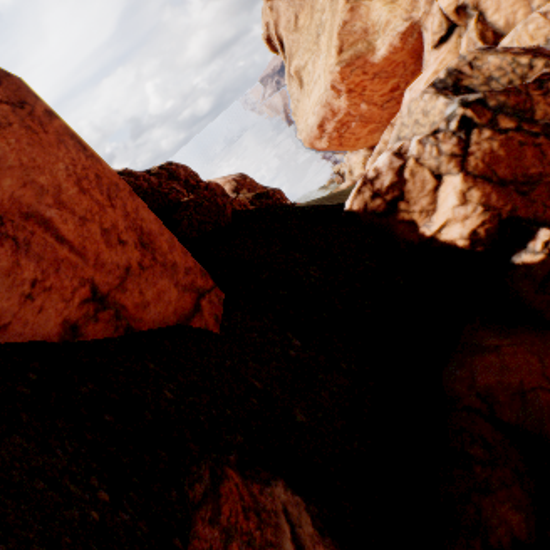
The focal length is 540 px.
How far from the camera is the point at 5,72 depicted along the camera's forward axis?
6.95 meters

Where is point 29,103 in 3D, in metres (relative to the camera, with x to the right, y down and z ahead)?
(-3.48, -2.44, 6.93)

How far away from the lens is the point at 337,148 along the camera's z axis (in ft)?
107

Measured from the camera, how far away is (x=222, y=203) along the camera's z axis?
31.4ft

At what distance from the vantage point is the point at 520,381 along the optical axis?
742cm

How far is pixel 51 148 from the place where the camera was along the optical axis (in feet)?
22.1

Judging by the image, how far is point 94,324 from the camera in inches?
261

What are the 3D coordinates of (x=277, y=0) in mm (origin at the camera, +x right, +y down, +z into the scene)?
(73, -18552, 34089)

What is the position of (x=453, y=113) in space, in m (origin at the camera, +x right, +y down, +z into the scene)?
(3.20, -3.05, 10.00)

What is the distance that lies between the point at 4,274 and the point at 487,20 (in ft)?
60.3

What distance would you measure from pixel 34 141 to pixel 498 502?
6999 mm

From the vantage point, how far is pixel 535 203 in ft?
29.6

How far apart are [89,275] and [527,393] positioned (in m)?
5.59

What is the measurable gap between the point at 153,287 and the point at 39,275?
1.47 meters

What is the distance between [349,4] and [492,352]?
2434 cm

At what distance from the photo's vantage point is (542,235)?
8.72m

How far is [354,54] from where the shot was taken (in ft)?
90.0
